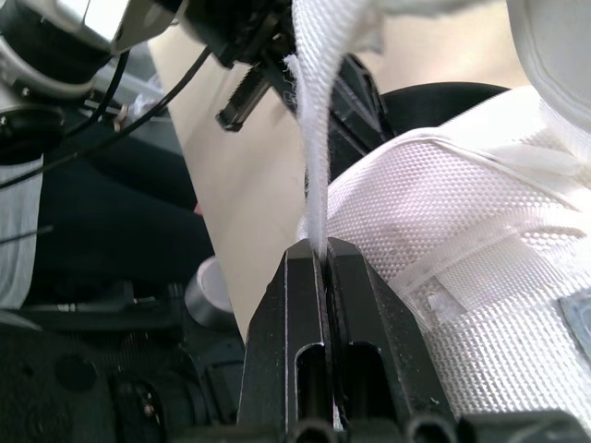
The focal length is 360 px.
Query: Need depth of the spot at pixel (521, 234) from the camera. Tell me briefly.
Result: Depth: 0.085 m.
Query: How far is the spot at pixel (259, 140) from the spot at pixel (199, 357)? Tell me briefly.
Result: Approximately 0.224 m.
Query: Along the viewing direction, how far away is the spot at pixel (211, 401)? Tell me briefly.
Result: Approximately 0.306 m.
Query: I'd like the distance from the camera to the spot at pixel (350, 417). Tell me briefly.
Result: Depth: 0.062 m.
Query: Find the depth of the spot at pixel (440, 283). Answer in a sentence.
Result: I'd estimate 0.088 m.
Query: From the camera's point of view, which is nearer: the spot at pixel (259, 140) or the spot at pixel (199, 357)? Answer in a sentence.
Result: The spot at pixel (259, 140) sits closer.
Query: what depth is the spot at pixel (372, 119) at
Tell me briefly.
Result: Somewhere near 0.130 m.
